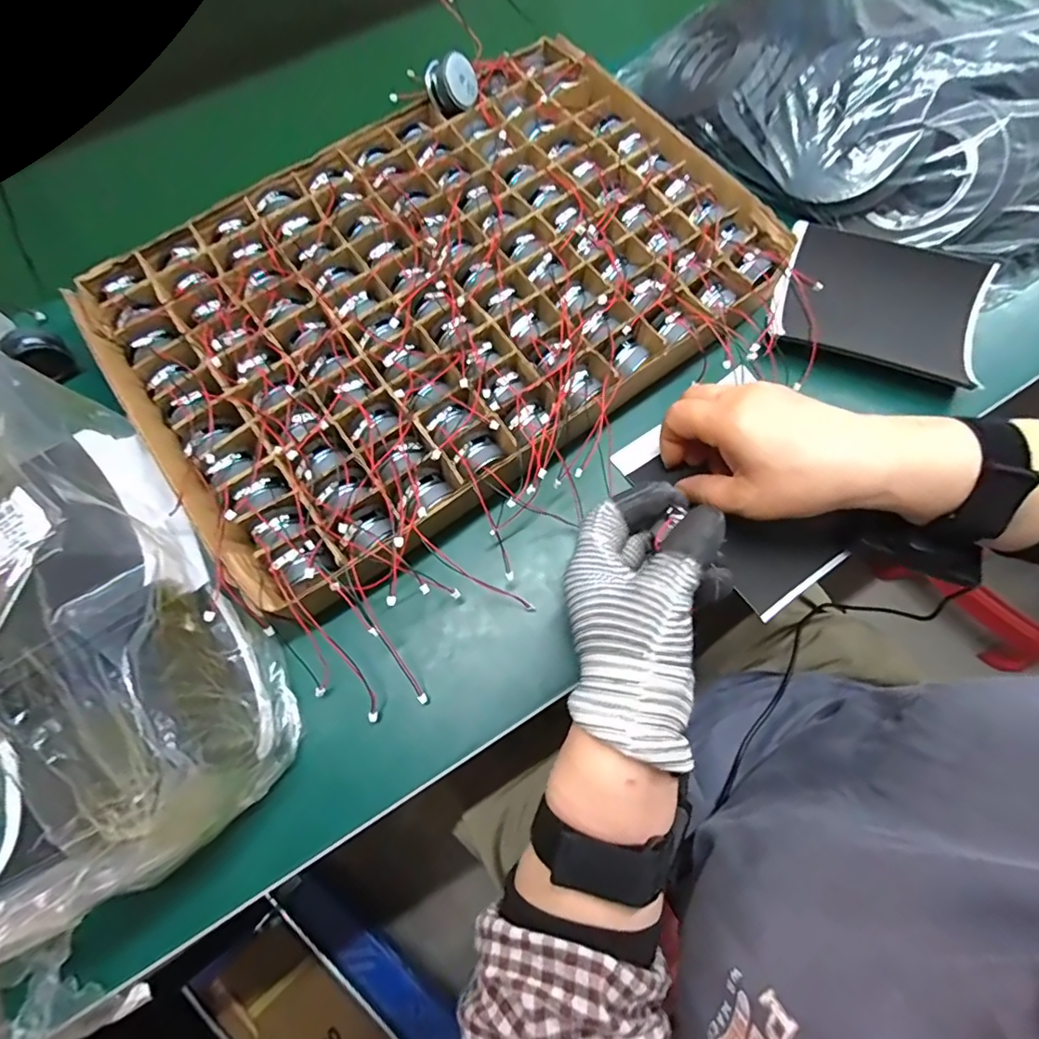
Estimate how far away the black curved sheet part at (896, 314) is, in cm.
38.2
